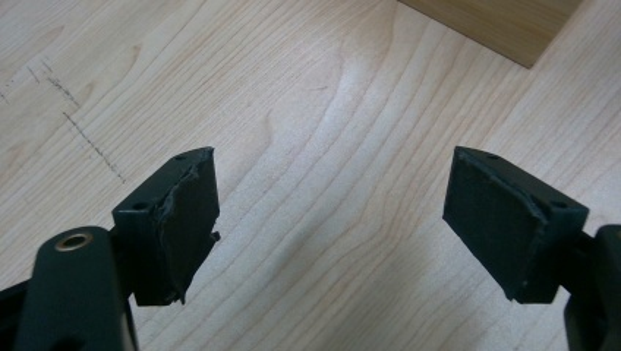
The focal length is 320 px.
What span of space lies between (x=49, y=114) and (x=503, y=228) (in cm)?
21.7

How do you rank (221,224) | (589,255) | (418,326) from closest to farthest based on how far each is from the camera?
(589,255)
(418,326)
(221,224)

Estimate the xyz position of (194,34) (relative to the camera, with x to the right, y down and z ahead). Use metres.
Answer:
(-0.066, -0.081, 0.180)

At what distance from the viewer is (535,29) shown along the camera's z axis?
128 millimetres

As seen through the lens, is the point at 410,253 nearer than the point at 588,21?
Yes

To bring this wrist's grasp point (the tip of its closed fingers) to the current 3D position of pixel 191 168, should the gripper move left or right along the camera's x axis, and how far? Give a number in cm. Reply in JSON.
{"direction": "left", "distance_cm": 3.8}

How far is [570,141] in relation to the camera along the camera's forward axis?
0.129 metres

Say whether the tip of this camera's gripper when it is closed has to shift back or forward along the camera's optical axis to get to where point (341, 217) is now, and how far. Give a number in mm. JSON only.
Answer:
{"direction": "forward", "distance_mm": 19}

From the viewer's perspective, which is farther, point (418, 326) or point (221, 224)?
point (221, 224)

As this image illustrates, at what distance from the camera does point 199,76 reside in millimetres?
168

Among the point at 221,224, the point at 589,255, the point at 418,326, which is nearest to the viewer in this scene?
the point at 589,255

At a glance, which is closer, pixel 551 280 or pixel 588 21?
pixel 551 280

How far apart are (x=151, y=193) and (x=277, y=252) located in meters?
0.072

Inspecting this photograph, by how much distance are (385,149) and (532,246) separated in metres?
0.085

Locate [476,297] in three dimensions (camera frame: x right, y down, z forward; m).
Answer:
(0.060, 0.044, 0.113)

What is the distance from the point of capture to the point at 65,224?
0.146 meters

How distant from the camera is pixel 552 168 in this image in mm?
126

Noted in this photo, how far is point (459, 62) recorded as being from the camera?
0.490ft

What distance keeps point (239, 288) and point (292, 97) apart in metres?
0.090

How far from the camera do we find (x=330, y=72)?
0.157 m

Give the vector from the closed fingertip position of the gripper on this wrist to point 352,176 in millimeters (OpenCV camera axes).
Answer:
(8, -2, 25)

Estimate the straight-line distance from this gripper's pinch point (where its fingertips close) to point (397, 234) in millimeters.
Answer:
35

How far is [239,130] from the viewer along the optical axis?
0.499 feet

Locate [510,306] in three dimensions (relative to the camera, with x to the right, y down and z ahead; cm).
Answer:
(7.0, 4.6, 11.1)

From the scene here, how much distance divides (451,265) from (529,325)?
1.20 inches

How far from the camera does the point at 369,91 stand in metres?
0.150

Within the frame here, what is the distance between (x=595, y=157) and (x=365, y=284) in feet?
0.343
